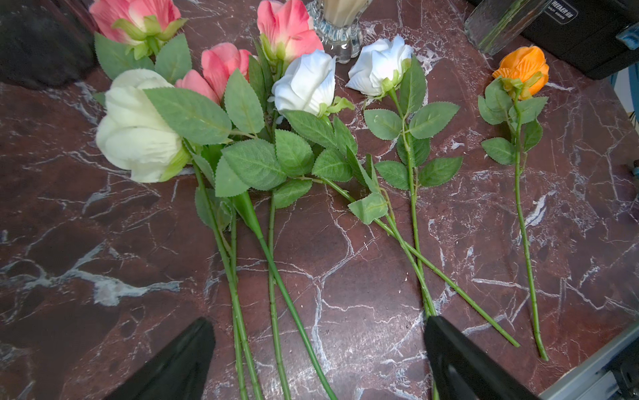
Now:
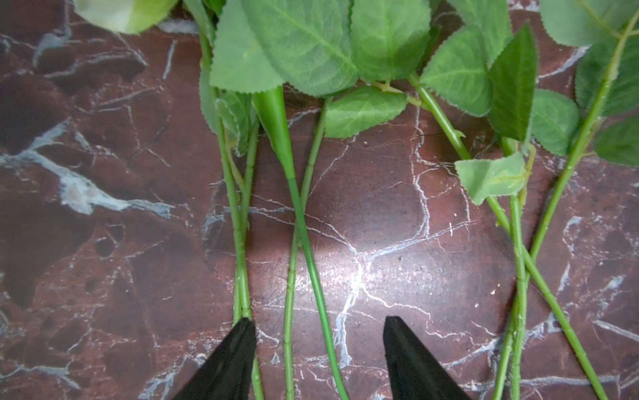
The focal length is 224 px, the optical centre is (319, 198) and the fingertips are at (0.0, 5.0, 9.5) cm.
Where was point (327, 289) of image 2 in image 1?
[300, 310]
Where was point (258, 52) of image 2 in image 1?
[235, 177]
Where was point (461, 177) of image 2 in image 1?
[354, 212]
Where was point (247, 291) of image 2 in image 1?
[243, 327]
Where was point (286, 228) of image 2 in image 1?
[263, 274]
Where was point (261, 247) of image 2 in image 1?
[248, 293]
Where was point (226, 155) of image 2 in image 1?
[219, 234]
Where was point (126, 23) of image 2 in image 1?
[157, 177]
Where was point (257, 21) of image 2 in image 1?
[233, 164]
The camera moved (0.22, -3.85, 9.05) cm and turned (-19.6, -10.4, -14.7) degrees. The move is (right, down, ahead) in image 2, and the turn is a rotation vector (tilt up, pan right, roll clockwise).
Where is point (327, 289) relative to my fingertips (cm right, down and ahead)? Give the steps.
Match in image 1: (300, 310)
Lens distortion: small
With the camera's turn undone = (300, 310) rotated by (19.6, 10.4, 14.7) degrees = (325, 223)
Parallax in y = 223 - 289 = -66 px
Pixels from centre = 223 - 198 = 25 px
Depth = (focal length × move down - pixels from centre × move ahead) / parallax = (224 × (-3.85) - 25 × 9.05) / (-66) = (-862.4 - 226.25) / (-66) = -1088.65 / (-66) = 16.5 cm
Right of the camera ≈ 0.6 cm
Down from the camera ≈ 6.2 cm
Offset = (right, down, depth) - fingertips = (0.6, 6.2, 16.5) - (0.0, 5.0, 9.5) = (0.6, 1.2, 7.0) cm
Between the fingers? no
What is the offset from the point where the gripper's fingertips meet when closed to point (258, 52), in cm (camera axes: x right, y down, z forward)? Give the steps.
Match in image 1: (235, 177)
Lens distortion: small
With the camera's turn undone = (235, 177) rotated by (19.6, 10.4, 14.7) degrees = (291, 80)
Parallax in x = 291 - 258 = 33 px
Pixels from centre = 291 - 319 = -28 px
Depth = (focal length × move right - pixels from centre × move ahead) / parallax = (224 × 0.22 - (-28) × 9.05) / 33 = (49.28 - (-253.4)) / 33 = 302.68 / 33 = 9.2 cm
Right of the camera ≈ -2.5 cm
Down from the camera ≈ -5.6 cm
Offset = (right, down, depth) - fingertips = (-2.5, -5.6, 9.2) - (0.0, 5.0, 9.5) = (-2.5, -10.6, -0.3) cm
Between the fingers? no
